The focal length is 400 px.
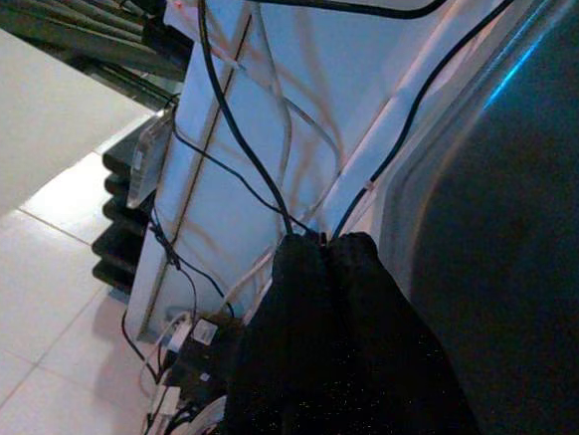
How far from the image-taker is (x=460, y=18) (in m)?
0.341

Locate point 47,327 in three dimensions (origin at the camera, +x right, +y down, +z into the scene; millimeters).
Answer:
(-502, 229, 826)

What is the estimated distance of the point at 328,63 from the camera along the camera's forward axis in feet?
1.332

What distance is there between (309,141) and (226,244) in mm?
229

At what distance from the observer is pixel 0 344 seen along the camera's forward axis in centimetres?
78.7

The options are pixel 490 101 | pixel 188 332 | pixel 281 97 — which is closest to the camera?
pixel 490 101

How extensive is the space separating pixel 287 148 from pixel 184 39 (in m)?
0.207

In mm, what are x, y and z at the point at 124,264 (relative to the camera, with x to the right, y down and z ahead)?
(-321, 92, 778)

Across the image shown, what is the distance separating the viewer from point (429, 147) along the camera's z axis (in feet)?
1.117

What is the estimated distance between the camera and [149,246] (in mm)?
634

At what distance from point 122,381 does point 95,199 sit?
0.487 meters

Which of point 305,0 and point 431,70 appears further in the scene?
point 431,70

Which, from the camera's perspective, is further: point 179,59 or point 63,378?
point 63,378

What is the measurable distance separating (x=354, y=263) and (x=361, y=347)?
0.021 meters

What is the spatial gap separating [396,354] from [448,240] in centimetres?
24.7

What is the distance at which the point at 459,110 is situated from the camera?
1.041 ft

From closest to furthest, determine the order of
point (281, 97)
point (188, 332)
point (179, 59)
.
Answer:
point (281, 97) < point (179, 59) < point (188, 332)

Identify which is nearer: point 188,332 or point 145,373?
point 188,332

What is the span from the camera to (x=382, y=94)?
1.350 ft

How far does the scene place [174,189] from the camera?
0.545 metres

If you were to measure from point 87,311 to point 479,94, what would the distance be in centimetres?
87.2

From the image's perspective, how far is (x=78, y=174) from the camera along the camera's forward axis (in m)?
1.093

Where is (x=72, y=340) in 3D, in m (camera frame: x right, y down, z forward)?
(-0.450, 0.256, 0.825)
